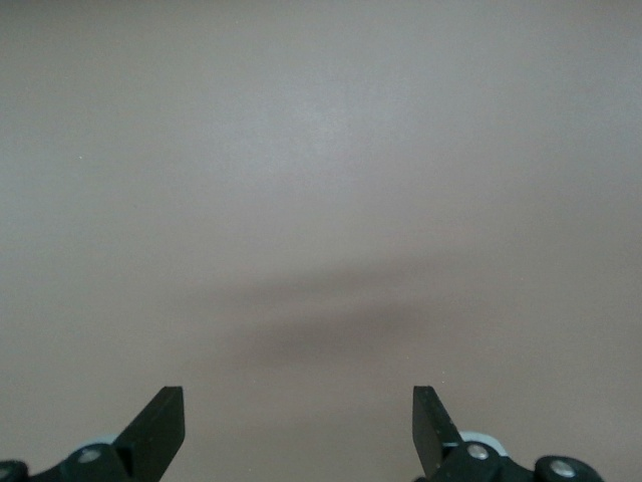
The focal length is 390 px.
<question>What's the depth to the spot at (262, 195), in inches?</question>
<answer>The depth is 21.8 inches.</answer>
<question>Measure how far the spot at (148, 254) and the spot at (23, 362) are from each other. Give it in inches.</question>
<answer>roughly 10.3 inches</answer>
<question>distance camera the spot at (551, 335)
Give it in inches.</question>
<answer>That's 23.2 inches.</answer>
<question>Give the depth of the spot at (148, 254) relative to the camera. Give it in inches.</question>
<answer>Close to 22.3 inches.</answer>
<question>What distance is the spot at (533, 241) from the camera at, in inches?</question>
<answer>Roughly 22.3 inches.</answer>
<question>Estimate the distance between the camera and the spot at (395, 173). Give it in inches.</question>
<answer>Approximately 21.7 inches.</answer>
